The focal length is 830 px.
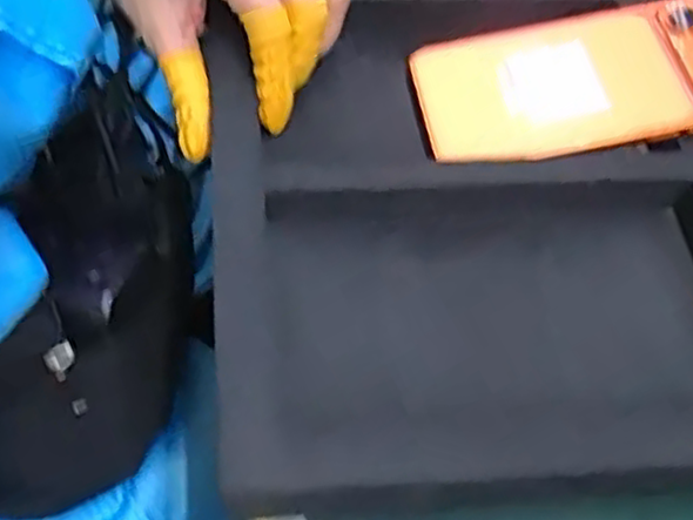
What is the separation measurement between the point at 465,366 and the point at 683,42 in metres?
0.181

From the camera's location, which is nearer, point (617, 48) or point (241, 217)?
point (241, 217)

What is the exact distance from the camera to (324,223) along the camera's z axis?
1.100 feet

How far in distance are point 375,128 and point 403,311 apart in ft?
0.302

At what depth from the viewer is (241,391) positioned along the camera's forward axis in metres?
0.283

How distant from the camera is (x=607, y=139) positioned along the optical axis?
363 millimetres

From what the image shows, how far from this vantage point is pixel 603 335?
0.330 meters

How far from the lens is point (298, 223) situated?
1.082 ft

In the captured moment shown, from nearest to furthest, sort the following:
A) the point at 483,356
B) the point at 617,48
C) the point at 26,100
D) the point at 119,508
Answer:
1. the point at 26,100
2. the point at 483,356
3. the point at 617,48
4. the point at 119,508

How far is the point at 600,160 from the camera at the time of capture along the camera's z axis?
359mm

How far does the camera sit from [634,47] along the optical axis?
0.375 meters

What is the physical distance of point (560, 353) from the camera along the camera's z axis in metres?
0.328

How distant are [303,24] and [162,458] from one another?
249mm

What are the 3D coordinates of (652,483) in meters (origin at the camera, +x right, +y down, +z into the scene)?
(0.107, 0.078, 0.288)

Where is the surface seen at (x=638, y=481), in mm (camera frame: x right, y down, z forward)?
(102, 78, 289)

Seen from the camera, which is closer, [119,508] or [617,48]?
[617,48]

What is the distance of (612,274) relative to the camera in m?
0.341

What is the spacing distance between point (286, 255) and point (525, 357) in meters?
0.103

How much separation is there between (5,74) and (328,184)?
13.0cm

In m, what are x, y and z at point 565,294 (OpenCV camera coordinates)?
(0.090, 0.014, 0.339)

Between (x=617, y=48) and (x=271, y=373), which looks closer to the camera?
(x=271, y=373)

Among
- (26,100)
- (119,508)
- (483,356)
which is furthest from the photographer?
(119,508)

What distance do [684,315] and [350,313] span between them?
0.438ft
